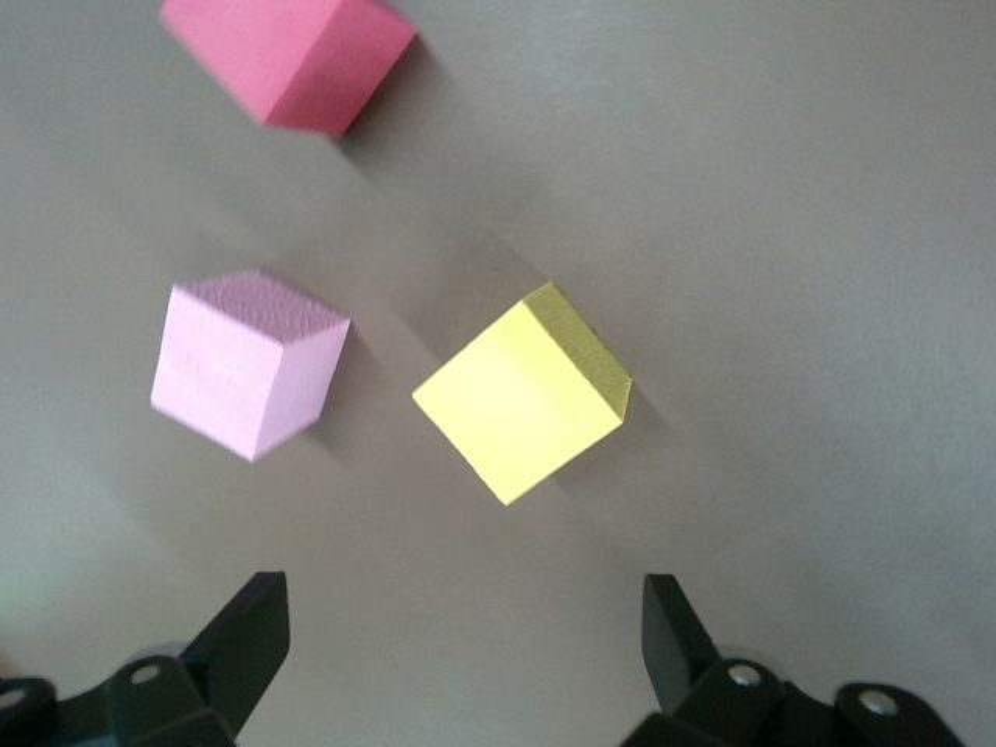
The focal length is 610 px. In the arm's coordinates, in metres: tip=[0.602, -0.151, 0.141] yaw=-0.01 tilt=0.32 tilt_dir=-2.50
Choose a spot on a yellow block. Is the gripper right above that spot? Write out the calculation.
Yellow block: pixel (534, 389)
Where the gripper would land: (530, 476)
Gap right in the picture: about 0.002 m
Gap up in the picture: about 0.037 m
Picture right, in the arm's axes = (cos(yaw), sin(yaw)) = (cos(-0.01), sin(-0.01)) = (1.000, -0.010)
Picture up, in the arm's axes = (-sin(yaw), cos(yaw)) = (0.010, 1.000)
Move = gap right * picture right + gap up * picture up = 0.002 * (1.000, -0.010) + 0.037 * (0.010, 1.000) = (0.002, 0.037) m
New position = tip + move = (0.602, -0.151) + (0.002, 0.037) = (0.604, -0.114) m
Distance to move = sqrt(0.002^2 + 0.037^2) = 0.037 m
Lined up (within 0.02 m)? 0.037 >= 0.02, so no
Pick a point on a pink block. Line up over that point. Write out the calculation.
Pink block: pixel (251, 349)
Where the gripper would land: (530, 476)
Gap right in the picture: about -0.125 m
Gap up in the picture: about 0.048 m
Picture right, in the arm's axes = (cos(yaw), sin(yaw)) = (cos(-0.01), sin(-0.01)) = (1.000, -0.010)
Picture up, in the arm's axes = (-sin(yaw), cos(yaw)) = (0.010, 1.000)
Move = gap right * picture right + gap up * picture up = -0.125 * (1.000, -0.010) + 0.048 * (0.010, 1.000) = (-0.125, 0.049) m
New position = tip + move = (0.602, -0.151) + (-0.125, 0.049) = (0.477, -0.102) m
Distance to move = sqrt((-0.125)^2 + 0.049^2) = 0.134 m
Lined up before moving (within 0.02 m)? 0.134 >= 0.02, so no
